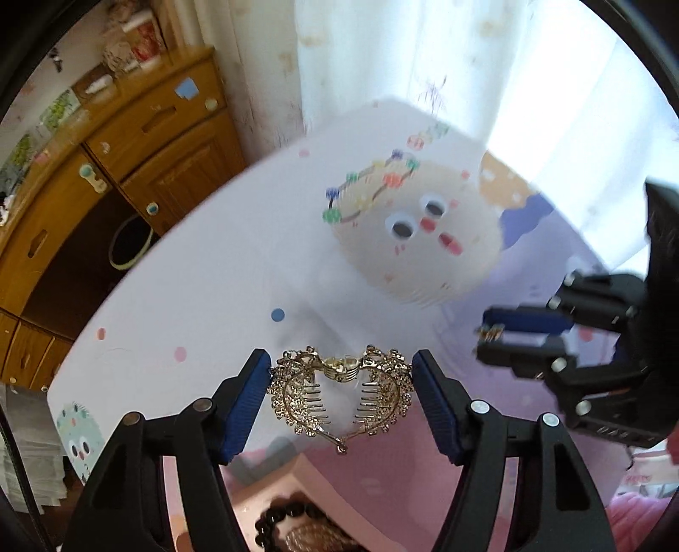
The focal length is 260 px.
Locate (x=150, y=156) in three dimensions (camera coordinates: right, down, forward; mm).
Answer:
(-433, -303, 430)

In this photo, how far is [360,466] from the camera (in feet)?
0.505

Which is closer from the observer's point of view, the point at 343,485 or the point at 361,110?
the point at 343,485

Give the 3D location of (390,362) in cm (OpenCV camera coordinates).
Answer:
(2.5, 3.5, 11.9)

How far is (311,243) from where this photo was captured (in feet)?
0.709

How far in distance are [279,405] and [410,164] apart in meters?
0.260

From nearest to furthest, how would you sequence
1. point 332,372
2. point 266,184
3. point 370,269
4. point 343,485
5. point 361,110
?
point 332,372 → point 343,485 → point 370,269 → point 266,184 → point 361,110

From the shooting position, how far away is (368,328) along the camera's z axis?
7.52 inches

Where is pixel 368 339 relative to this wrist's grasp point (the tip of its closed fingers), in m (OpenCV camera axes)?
(0.022, 0.003, 0.057)

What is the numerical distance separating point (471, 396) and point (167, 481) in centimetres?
26.2

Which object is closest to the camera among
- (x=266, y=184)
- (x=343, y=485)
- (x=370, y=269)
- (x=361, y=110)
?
(x=343, y=485)

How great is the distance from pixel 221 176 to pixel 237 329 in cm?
63.0

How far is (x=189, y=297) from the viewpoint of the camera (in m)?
0.198

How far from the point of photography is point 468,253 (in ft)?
0.707

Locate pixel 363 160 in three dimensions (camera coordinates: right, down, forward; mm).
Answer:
(28, -135, 255)

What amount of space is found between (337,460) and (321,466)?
0.012m

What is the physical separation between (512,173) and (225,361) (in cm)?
38.4

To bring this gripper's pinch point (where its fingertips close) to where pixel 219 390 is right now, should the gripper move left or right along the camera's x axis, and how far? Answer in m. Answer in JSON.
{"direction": "left", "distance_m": 0.041}

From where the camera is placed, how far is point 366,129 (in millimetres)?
278

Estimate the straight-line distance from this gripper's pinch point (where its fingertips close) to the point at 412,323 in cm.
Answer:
8.5

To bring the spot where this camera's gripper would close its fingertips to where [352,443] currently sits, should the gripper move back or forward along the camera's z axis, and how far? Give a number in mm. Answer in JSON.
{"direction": "forward", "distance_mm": 30}

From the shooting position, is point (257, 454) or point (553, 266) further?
point (553, 266)

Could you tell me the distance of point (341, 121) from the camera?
284 mm

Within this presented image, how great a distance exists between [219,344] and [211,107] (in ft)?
1.918

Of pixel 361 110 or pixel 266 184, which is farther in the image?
pixel 361 110

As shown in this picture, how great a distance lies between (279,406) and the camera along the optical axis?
0.119 m

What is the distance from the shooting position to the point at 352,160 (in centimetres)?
25.4
